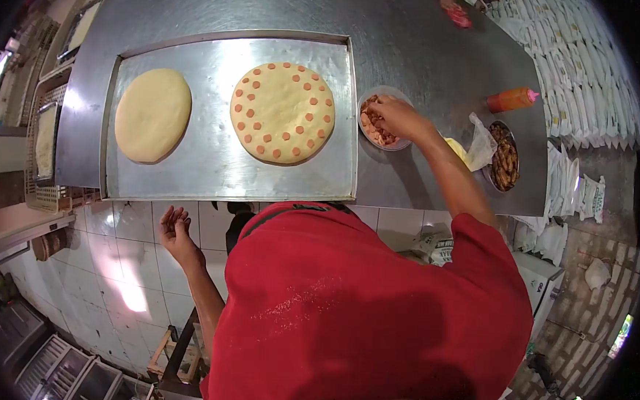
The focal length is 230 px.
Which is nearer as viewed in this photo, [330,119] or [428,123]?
[428,123]

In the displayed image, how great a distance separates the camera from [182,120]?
17.24 inches

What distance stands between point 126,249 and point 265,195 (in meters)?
1.524

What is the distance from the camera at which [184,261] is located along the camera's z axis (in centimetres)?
38.7

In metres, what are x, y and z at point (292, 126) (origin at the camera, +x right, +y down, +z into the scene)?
(-0.060, -0.164, 0.478)

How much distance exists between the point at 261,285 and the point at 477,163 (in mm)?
648

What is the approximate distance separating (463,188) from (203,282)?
1.768ft

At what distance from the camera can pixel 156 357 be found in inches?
38.73

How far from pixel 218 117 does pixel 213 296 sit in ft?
1.347

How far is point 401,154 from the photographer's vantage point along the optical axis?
0.568m

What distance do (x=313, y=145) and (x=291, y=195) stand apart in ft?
0.415

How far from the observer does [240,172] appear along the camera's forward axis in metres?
0.511

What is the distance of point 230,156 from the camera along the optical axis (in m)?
0.500

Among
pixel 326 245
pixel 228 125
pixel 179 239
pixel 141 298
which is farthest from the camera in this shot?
pixel 141 298

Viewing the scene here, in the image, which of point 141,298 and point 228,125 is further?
point 141,298

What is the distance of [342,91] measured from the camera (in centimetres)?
52.9

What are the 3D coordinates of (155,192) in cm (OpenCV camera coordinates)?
(-40.8, -1.9, 45.2)

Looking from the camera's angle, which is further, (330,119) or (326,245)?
(330,119)

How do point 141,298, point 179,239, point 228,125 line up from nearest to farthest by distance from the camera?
point 179,239, point 228,125, point 141,298

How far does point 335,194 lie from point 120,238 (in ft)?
5.477

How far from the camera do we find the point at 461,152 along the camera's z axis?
0.586 meters

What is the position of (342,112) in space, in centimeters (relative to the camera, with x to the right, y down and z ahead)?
(5.9, -21.8, 53.4)

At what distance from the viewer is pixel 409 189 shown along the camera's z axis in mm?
590
